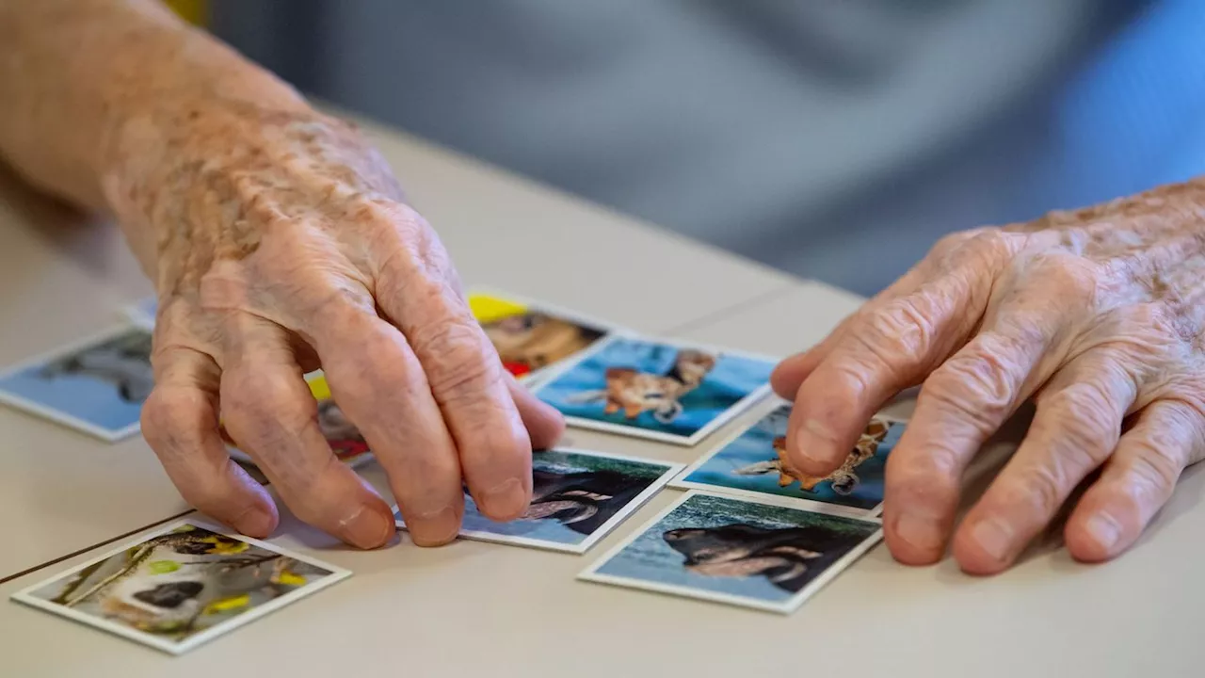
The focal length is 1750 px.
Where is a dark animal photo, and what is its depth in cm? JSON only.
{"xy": [739, 552], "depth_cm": 37.0}
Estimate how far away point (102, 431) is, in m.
0.45
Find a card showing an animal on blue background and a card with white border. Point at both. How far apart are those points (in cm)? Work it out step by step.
Card showing an animal on blue background: at (657, 389), depth: about 45.7 cm
Card with white border: at (181, 587), depth: about 37.1 cm
Offset in the image plane: about 11.1 cm
Depth offset = 45.7 - 37.1 = 8.6 cm
Distance = sqrt(offset in the image plane^2 + depth offset^2) = sqrt(11.1^2 + 8.6^2) = 14.0 cm
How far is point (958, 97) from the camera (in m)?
0.53
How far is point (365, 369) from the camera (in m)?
0.38
